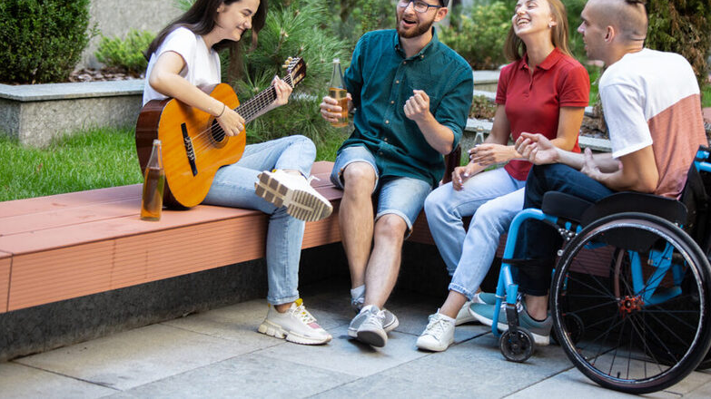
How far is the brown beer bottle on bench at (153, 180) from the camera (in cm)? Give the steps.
Edge pixels: (158, 139), (150, 221)
Real size ≈ 30.1 cm
Apparent size = √((158 - 150)² + (221 - 139)²) = 82 px
Focal length ≈ 1030 px
Distance from the camera = focal length · real size / apparent size = 1030 · 30.1 / 82 = 378.1 cm
